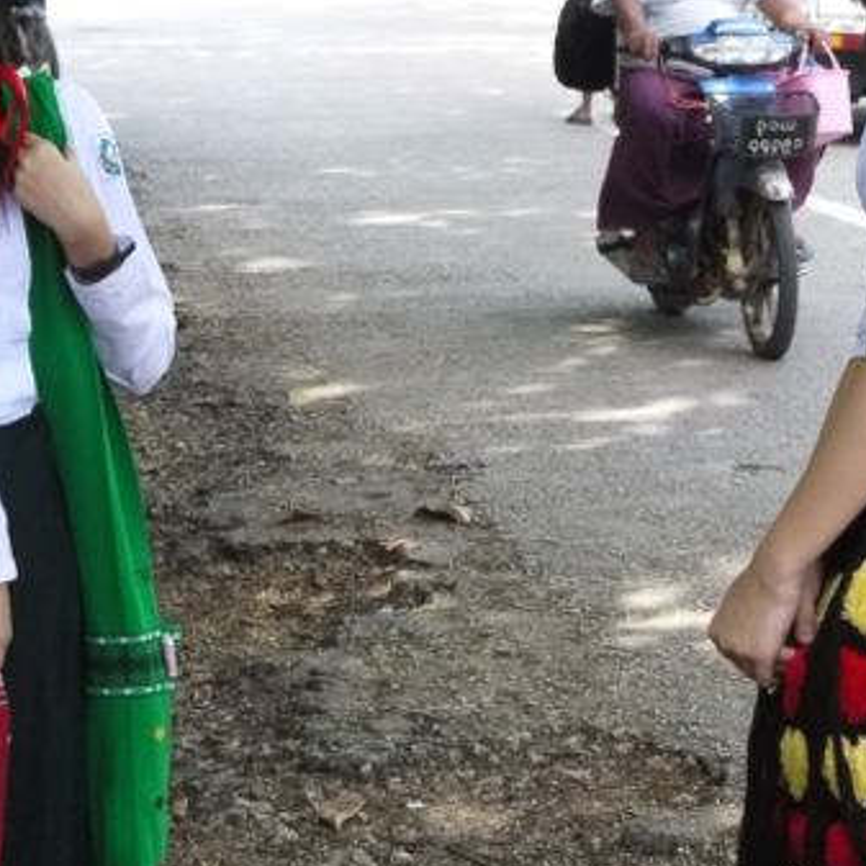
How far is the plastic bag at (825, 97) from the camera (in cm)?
1214.6
